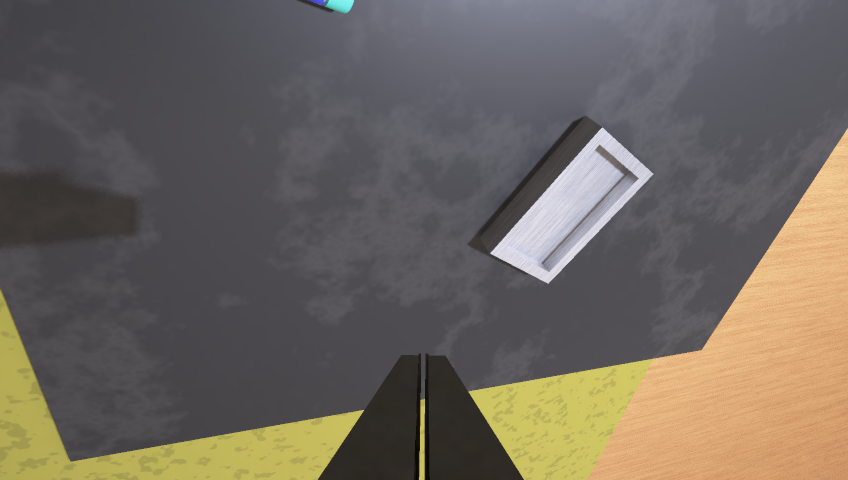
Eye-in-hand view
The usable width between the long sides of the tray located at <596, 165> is 4.1 centimeters.
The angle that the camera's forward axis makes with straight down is 41 degrees.
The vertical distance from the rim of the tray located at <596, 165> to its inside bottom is 0.8 centimeters.
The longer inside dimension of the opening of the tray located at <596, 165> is 7.4 centimeters.
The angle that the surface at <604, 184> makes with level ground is 0 degrees.
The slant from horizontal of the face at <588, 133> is 89 degrees.
